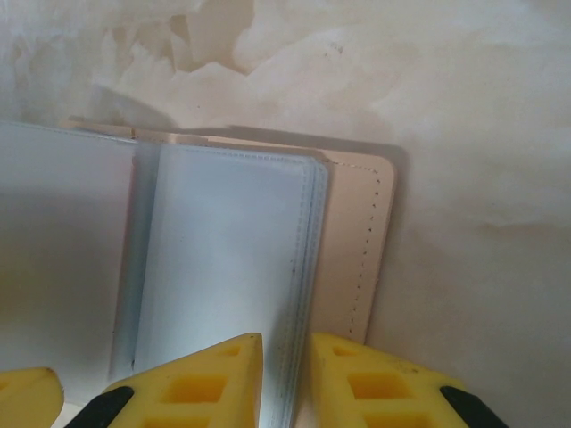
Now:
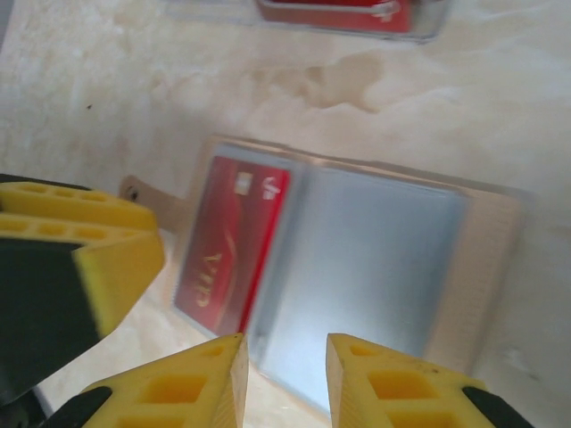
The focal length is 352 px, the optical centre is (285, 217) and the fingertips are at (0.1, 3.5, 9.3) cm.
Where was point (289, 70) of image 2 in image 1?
[151, 23]
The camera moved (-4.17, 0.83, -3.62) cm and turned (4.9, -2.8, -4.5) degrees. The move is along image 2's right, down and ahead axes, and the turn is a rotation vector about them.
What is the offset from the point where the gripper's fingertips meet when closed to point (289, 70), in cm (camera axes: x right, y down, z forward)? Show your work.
Match in image 1: (151, 23)
Lens distortion: small
With the camera's turn undone = (151, 23) rotated by (-4.9, 2.8, 4.5) degrees = (189, 55)
Shift in x = 189 − 289 = -100 px
Pixels from centre = 189 − 285 = -96 px
Depth = (focal length × move right − pixels from centre × move ahead) / shift = (352 × (-4.17) − (-96) × (-3.62)) / (-100) = (-1467.84 − 347.52) / (-100) = -1815.36 / (-100) = 18.2 cm
Right of the camera = (x − centre x) × depth / focal length = (289 − 285) × 18.2 / 352 = 0.2 cm
Down from the camera = (y − centre y) × depth / focal length = (70 − 217) × 18.2 / 352 = -7.6 cm
Offset = (right, down, depth) − fingertips = (0.2, -7.6, 18.2) − (0.1, 3.5, 9.3) = (0.1, -11.1, 8.9) cm
Would closing now pinch that exact spot? no
